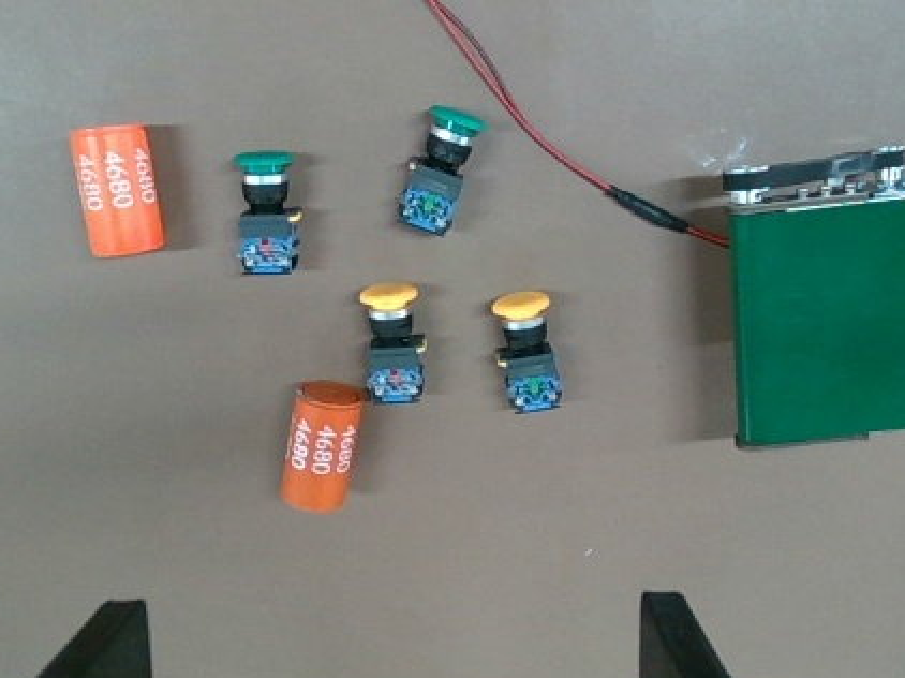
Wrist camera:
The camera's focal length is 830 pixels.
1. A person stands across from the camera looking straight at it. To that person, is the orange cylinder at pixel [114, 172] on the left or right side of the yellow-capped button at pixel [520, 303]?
right
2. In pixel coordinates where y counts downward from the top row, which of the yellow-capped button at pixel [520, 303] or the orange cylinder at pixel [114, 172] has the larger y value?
the yellow-capped button
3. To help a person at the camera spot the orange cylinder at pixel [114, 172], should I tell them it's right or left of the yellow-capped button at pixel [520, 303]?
left
